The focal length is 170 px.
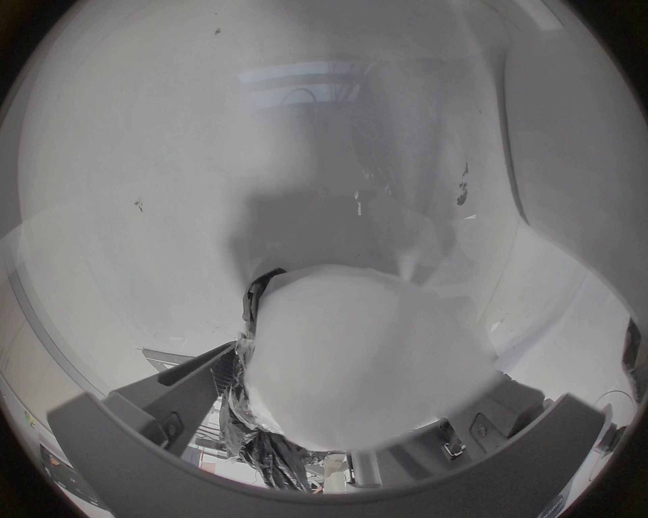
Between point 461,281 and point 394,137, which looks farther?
point 461,281

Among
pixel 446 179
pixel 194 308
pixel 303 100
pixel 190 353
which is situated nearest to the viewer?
pixel 303 100

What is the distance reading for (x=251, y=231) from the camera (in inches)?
3.45

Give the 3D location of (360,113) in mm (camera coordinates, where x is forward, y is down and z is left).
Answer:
(65, -67, -17)

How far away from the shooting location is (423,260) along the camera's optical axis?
105 mm

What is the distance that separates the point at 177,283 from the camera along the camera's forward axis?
98mm

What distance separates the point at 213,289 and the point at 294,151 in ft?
0.314

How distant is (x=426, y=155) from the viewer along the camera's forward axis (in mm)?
75

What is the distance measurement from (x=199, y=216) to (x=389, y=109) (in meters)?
0.111

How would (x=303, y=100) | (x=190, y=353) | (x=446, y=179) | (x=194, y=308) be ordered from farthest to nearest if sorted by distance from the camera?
(x=190, y=353) > (x=194, y=308) > (x=446, y=179) > (x=303, y=100)

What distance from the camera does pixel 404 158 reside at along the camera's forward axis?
0.076m

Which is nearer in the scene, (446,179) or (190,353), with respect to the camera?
(446,179)

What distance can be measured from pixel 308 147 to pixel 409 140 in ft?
0.165

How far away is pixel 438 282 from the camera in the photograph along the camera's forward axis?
0.115 m

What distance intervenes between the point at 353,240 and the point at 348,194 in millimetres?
25

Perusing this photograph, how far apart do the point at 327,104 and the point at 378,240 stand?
74 millimetres

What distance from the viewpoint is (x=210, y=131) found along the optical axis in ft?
0.206

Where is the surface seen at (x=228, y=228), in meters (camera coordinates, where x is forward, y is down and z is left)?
(0.085, -0.016, 0.051)

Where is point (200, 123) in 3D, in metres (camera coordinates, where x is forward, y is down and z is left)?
(0.060, -0.066, 0.060)

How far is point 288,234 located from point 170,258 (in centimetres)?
8.0

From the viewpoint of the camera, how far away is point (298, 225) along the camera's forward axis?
8.8 cm

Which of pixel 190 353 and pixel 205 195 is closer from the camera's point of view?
pixel 205 195

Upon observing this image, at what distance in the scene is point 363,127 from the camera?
0.225ft
